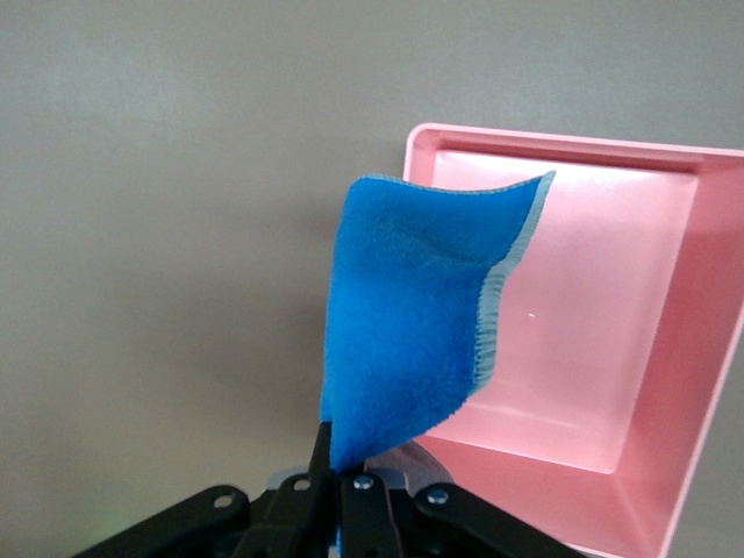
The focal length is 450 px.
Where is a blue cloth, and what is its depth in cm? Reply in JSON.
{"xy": [424, 256], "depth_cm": 14.7}
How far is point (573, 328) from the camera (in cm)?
42.5
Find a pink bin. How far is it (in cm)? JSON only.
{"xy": [582, 436], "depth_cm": 44.8}
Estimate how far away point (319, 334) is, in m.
0.49
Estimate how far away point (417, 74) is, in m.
0.41
